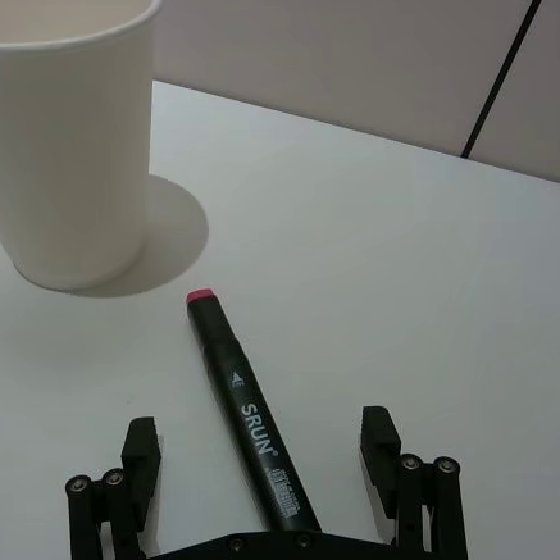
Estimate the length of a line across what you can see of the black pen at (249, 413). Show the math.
Physical span ≈ 1.5 cm
Opposite edges: (230, 422), (267, 406)
Span in the image = √((267 − 230)² + (422 − 406)²) = 40 px
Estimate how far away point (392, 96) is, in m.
0.317
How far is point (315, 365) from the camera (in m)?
0.217
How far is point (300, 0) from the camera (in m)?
0.294
